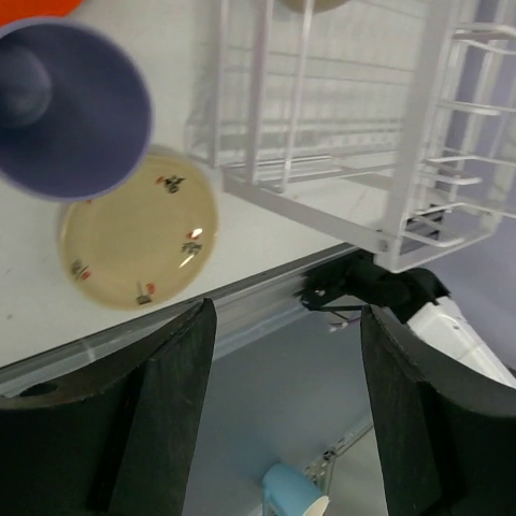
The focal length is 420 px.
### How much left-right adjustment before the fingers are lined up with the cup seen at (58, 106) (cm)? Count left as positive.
17.2

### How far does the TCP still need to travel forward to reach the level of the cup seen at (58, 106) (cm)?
19.0

